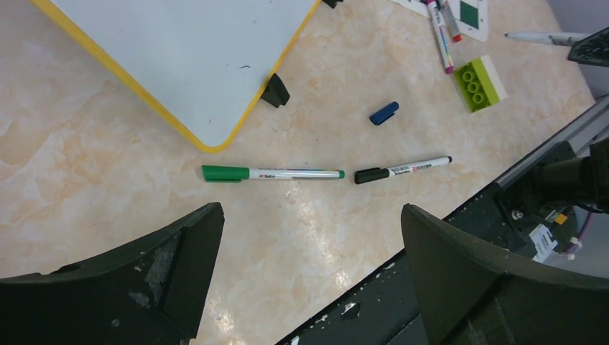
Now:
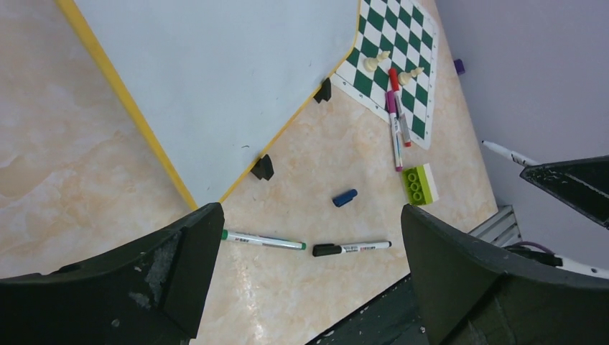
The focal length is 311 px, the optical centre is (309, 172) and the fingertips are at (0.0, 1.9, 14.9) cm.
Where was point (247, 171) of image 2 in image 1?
[257, 98]
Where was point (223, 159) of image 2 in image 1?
[219, 84]
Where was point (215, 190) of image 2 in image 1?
[220, 122]
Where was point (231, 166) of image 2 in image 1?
[234, 92]
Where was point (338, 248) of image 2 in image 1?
[385, 171]
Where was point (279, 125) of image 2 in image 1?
[287, 38]
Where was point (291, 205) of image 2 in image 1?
[320, 131]
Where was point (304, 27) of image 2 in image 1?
out of view
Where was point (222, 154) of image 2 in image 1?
[215, 77]
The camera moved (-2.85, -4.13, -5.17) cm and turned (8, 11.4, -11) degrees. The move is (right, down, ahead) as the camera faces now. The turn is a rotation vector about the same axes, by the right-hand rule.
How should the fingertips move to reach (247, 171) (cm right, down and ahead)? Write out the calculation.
Match in image 1: (257, 98)
Lens distortion: small
With the camera's turn undone = (257, 98) rotated by (-8, -11.4, 11) degrees = (205, 125)
Parallax in y = 125 - 171 = -46 px
Pixels from centre = 125 - 172 = -47 px
Depth = (focal length × move down - pixels from centre × move ahead) / parallax = (311 × (-4.13) - (-47) × (-5.17)) / (-46) = (-1284.43 - 242.99) / (-46) = -1527.42 / (-46) = 33.2 cm
Right of the camera = (x - centre x) × depth / focal length = (247 - 309) × 33.2 / 311 = -6.6 cm
Down from the camera = (y - centre y) × depth / focal length = (171 - 172) × 33.2 / 311 = -0.1 cm
Offset = (right, down, depth) - fingertips = (-6.6, -0.1, 33.2) - (0.0, 1.9, 14.9) = (-6.6, -2.0, 18.3) cm
Between the fingers? no
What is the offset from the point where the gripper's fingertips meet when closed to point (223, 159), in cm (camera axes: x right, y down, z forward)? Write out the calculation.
Match in image 1: (219, 84)
Lens distortion: small
With the camera's turn undone = (219, 84) rotated by (-8, -11.4, 11) degrees = (167, 102)
Parallax in y = 102 - 159 = -57 px
Pixels from centre = 102 - 172 = -70 px
Depth = (focal length × move down - pixels from centre × move ahead) / parallax = (311 × (-4.13) - (-70) × (-5.17)) / (-57) = (-1284.43 - 361.9) / (-57) = -1646.33 / (-57) = 28.9 cm
Right of the camera = (x - centre x) × depth / focal length = (223 - 309) × 28.9 / 311 = -8.0 cm
Down from the camera = (y - centre y) × depth / focal length = (159 - 172) × 28.9 / 311 = -1.2 cm
Offset = (right, down, depth) - fingertips = (-8.0, -1.2, 28.9) - (0.0, 1.9, 14.9) = (-8.0, -3.1, 14.0) cm
Between the fingers? no
